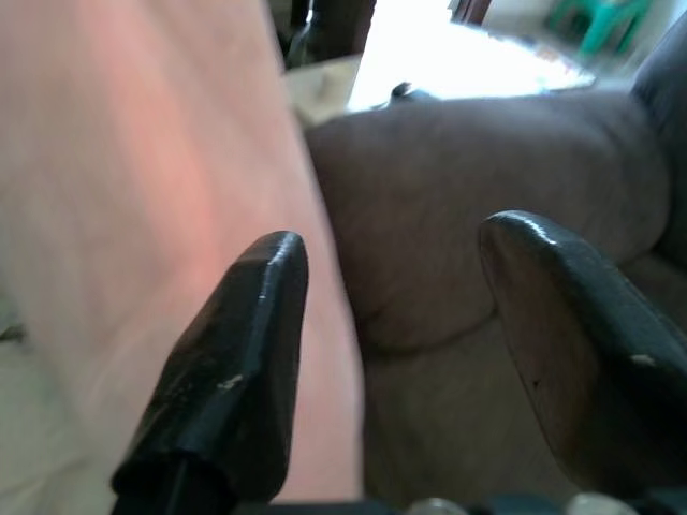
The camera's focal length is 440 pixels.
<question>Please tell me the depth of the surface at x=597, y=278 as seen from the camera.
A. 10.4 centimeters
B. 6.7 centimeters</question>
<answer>B</answer>
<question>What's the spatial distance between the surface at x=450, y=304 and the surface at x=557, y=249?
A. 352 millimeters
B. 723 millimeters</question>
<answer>A</answer>
